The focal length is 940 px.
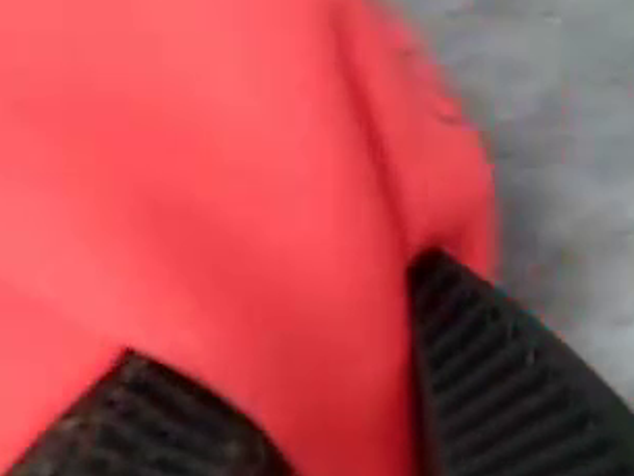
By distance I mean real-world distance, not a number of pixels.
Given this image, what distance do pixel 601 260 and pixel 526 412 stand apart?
8.6 cm

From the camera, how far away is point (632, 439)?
0.303 feet

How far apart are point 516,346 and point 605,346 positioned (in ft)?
0.272

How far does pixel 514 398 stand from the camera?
10.1cm

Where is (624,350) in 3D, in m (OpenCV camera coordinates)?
(0.060, 0.022, 0.183)

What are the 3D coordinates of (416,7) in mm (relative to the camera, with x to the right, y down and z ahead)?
(18, -42, 166)

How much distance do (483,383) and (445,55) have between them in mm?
81

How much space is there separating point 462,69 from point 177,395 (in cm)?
9.0

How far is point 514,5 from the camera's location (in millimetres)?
164

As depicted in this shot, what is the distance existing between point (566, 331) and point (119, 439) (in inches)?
4.31

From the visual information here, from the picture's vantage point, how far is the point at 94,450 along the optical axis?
0.314 feet

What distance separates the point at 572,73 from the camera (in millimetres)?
167

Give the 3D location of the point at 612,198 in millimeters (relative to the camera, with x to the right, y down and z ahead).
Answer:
(55, -7, 174)

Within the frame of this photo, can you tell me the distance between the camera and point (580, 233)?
177mm

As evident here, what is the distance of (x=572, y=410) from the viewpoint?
9.7 centimetres

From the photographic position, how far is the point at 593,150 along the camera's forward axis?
17.1 centimetres

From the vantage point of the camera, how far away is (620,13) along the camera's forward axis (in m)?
0.163

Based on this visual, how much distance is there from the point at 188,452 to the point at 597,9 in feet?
0.360

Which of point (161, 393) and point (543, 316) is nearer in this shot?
point (161, 393)
